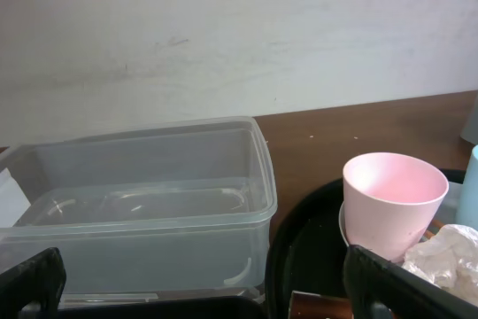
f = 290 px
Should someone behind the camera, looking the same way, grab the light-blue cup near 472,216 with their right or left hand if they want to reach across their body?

Left

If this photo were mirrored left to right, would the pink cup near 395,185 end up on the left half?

Yes

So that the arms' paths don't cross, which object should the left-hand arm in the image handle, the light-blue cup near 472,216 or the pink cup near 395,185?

The pink cup

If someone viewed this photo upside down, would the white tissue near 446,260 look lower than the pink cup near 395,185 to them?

No

